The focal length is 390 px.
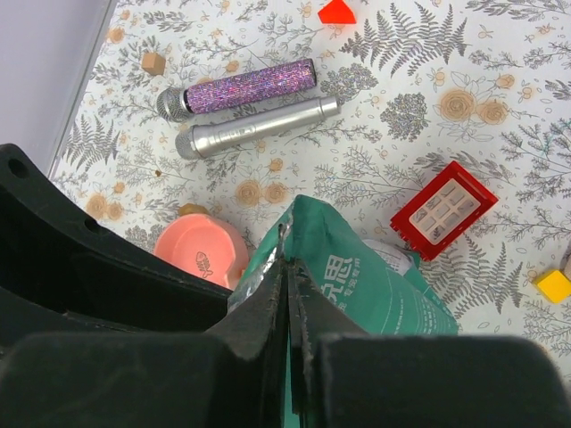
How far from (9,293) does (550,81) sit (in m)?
0.52

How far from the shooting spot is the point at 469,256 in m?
0.43

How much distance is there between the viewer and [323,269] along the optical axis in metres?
0.16

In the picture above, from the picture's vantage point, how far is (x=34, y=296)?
14.1 centimetres

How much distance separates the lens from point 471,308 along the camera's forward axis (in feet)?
1.40

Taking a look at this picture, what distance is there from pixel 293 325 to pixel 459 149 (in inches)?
17.01

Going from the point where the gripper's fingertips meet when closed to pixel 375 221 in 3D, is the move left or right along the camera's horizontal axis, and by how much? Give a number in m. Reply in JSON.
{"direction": "right", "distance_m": 0.110}

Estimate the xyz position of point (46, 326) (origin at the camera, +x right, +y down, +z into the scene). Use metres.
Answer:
(-0.067, 0.032, 0.108)

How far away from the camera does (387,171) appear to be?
478 mm

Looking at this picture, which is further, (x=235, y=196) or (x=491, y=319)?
(x=235, y=196)

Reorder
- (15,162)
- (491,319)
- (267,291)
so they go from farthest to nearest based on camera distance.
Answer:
(491,319)
(15,162)
(267,291)

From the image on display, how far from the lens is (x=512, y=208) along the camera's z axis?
1.391 feet

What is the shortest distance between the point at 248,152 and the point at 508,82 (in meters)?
0.34

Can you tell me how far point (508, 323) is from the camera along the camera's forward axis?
0.41 meters

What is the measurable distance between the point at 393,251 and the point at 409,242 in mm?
52

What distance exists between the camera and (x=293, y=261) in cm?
13.8

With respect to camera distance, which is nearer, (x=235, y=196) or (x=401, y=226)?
(x=401, y=226)

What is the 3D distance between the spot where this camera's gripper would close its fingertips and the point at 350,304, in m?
0.04

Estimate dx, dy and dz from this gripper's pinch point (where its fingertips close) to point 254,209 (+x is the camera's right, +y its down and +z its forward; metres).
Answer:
(-0.044, -0.027, 0.388)

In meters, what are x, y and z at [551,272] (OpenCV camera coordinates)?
(0.271, 0.059, 0.385)

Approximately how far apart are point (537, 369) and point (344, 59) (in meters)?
0.54

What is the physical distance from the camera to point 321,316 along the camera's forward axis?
0.09 m

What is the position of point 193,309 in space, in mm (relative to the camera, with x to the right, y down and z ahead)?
(-37, 38, 154)

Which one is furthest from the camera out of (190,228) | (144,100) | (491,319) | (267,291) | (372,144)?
(144,100)

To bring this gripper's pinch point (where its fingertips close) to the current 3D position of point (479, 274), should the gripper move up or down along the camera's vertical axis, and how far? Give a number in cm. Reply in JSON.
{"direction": "down", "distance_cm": 4.8}

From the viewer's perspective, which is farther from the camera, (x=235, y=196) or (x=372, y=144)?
(x=235, y=196)

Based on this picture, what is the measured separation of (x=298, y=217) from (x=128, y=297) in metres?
0.07
